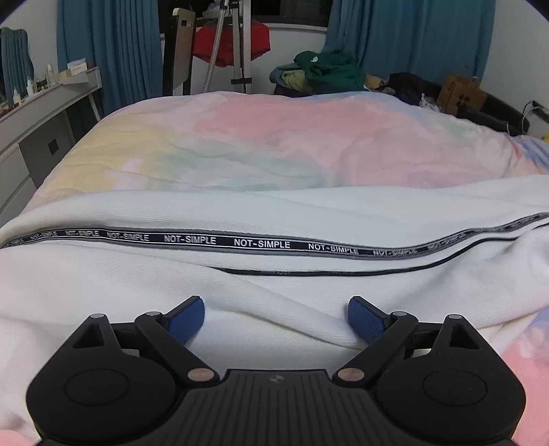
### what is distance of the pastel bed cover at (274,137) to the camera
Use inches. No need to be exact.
approx. 15 inches

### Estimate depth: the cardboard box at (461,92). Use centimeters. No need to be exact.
approx. 119 centimeters

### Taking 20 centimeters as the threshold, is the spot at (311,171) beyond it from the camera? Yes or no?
yes

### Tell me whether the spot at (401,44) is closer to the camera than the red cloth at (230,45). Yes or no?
no

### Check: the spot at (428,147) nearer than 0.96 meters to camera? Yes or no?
yes

